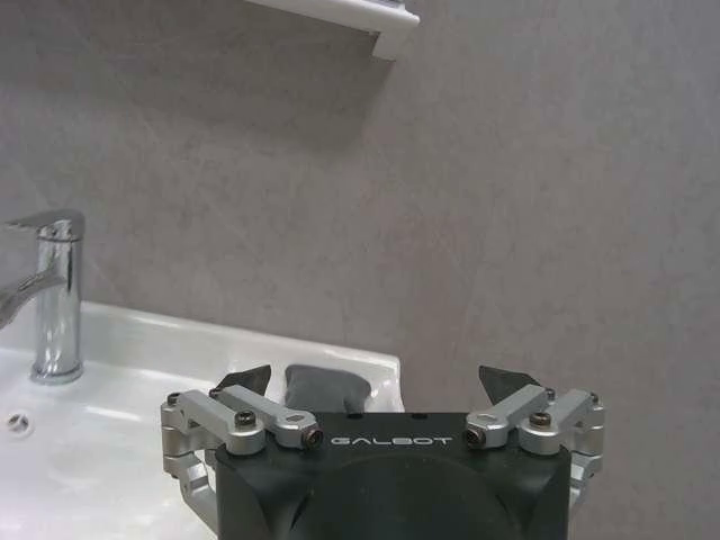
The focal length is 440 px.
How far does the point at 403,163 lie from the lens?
1.788 ft

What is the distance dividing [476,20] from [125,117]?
1.403 ft

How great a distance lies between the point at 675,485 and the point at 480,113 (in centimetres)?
64.4

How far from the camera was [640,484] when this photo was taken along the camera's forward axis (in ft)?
2.202

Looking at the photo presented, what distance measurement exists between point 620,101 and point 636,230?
0.168 metres

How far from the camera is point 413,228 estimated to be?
56.4 centimetres

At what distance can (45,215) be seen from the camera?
0.443 metres

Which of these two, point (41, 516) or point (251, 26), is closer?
point (41, 516)

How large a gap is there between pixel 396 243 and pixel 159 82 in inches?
13.36

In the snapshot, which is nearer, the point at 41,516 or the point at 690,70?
the point at 41,516

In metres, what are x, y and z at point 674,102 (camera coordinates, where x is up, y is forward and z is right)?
(0.216, 0.552, 0.407)

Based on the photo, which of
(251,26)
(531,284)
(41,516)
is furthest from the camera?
(531,284)

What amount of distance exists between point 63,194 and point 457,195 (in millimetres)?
481

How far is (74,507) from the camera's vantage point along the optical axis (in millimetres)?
429

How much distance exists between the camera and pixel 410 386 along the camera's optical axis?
2.015 ft

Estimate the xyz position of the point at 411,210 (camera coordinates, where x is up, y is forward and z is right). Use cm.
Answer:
(7.9, 55.9, 7.3)

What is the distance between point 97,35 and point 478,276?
1.762 ft

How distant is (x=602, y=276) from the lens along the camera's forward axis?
1.956ft

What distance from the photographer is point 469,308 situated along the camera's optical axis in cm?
59.4

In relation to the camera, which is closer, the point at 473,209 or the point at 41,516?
the point at 41,516

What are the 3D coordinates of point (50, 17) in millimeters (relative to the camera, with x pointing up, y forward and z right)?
(282, 481, -335)

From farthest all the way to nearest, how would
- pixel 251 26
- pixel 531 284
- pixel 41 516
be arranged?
pixel 531 284, pixel 251 26, pixel 41 516

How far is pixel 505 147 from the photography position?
0.550m
